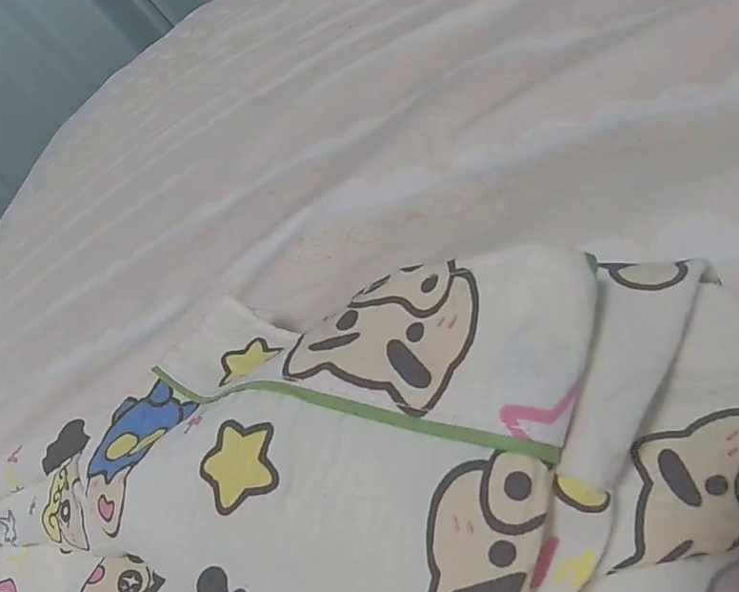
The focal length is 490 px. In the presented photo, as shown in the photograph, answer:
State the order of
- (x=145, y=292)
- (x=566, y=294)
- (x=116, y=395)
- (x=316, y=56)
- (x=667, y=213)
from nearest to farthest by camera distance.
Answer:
(x=566, y=294)
(x=667, y=213)
(x=116, y=395)
(x=145, y=292)
(x=316, y=56)

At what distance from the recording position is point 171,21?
4.378 ft

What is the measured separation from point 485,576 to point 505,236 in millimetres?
114

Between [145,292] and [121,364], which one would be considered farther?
[145,292]

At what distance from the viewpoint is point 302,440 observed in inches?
4.20

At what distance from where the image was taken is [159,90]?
67.1 cm

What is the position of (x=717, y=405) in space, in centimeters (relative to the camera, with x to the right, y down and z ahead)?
(7.4, 1.9, 9.0)

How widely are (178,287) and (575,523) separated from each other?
0.771 ft

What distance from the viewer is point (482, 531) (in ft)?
0.262

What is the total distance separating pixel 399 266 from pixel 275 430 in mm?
87

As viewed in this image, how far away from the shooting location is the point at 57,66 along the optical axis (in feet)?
4.513

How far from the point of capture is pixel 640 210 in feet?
0.479

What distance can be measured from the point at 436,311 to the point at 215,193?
0.246 meters

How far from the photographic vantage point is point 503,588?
0.074 metres

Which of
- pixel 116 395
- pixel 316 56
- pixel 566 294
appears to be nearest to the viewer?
pixel 566 294

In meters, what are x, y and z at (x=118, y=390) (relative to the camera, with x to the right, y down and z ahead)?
(-0.129, 0.043, 0.233)

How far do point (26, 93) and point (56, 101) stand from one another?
0.108 m

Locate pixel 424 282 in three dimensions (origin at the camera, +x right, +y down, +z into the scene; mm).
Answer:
(13, -3, 116)

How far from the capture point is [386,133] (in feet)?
0.809

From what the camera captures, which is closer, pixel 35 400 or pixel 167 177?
pixel 35 400

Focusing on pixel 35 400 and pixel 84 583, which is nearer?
pixel 84 583

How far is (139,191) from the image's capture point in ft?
1.364

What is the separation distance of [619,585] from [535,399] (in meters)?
0.046
